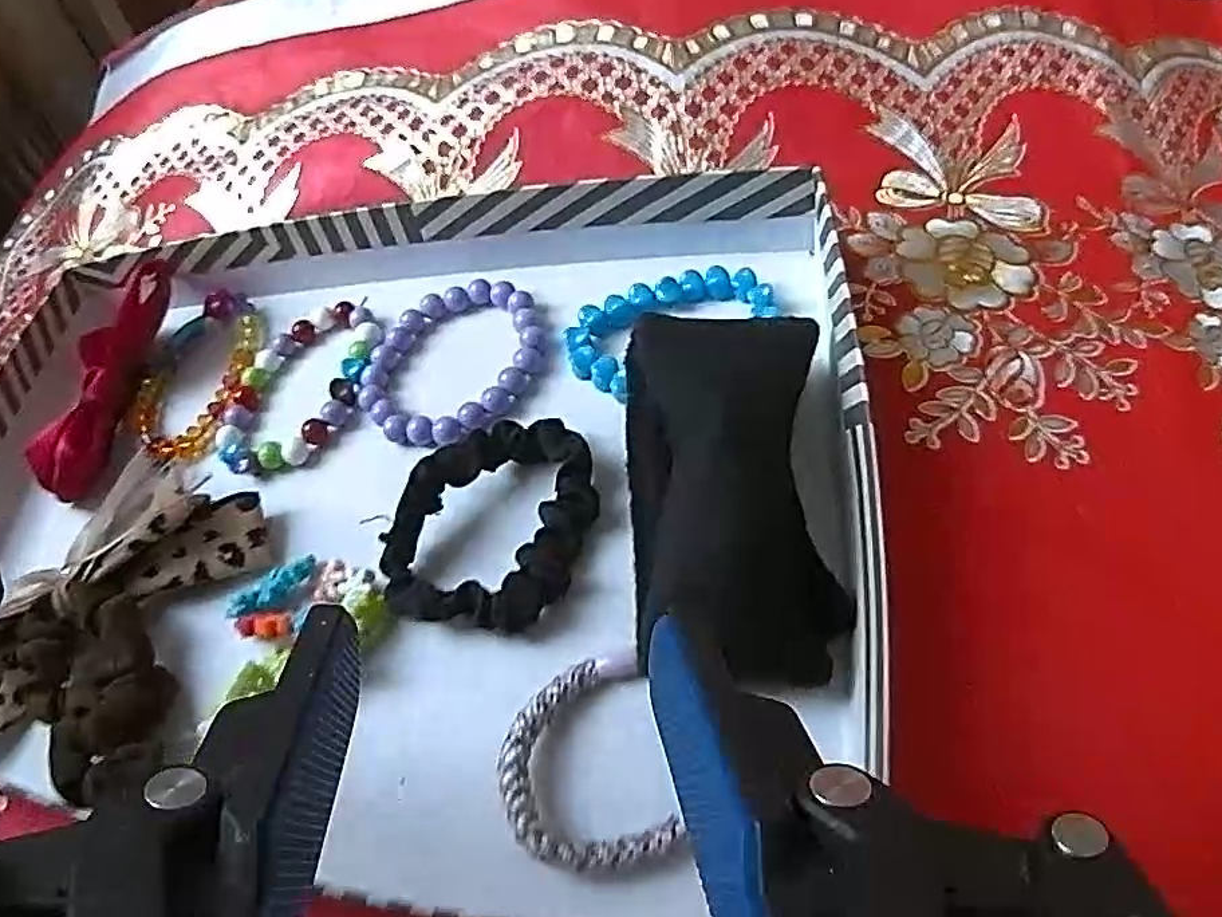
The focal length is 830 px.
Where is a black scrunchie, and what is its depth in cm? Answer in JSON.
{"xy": [539, 579], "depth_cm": 21.5}
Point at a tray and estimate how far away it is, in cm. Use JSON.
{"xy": [420, 839], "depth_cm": 18.9}
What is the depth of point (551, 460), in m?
0.250
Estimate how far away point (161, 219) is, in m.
0.402
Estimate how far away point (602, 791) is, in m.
0.184
